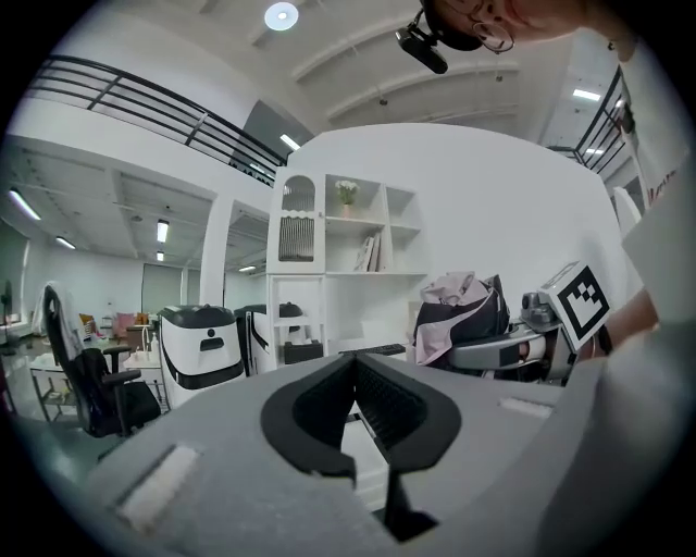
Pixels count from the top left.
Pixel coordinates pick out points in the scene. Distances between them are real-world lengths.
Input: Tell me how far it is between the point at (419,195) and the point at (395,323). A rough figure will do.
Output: 99 centimeters
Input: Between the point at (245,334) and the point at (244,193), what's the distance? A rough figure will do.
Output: 181 centimeters
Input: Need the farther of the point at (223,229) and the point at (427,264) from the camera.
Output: the point at (223,229)
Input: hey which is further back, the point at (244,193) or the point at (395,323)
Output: the point at (244,193)
